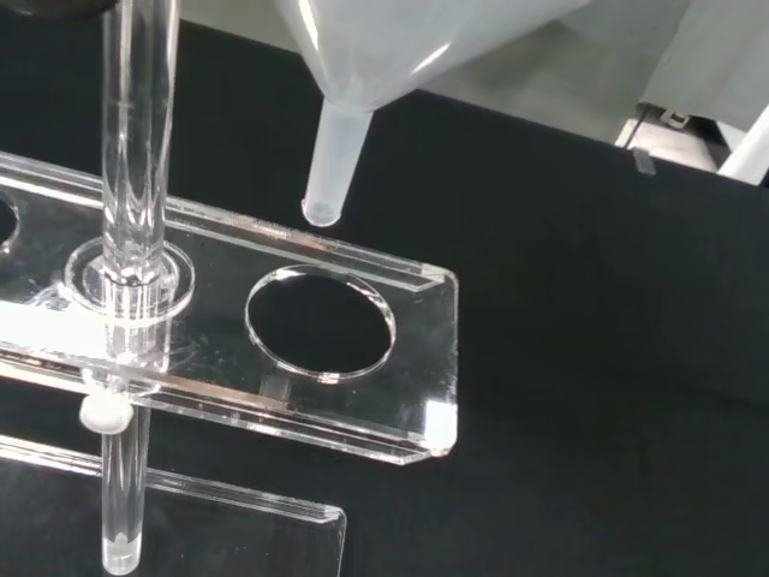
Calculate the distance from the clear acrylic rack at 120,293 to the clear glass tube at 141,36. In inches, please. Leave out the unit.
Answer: 2.9
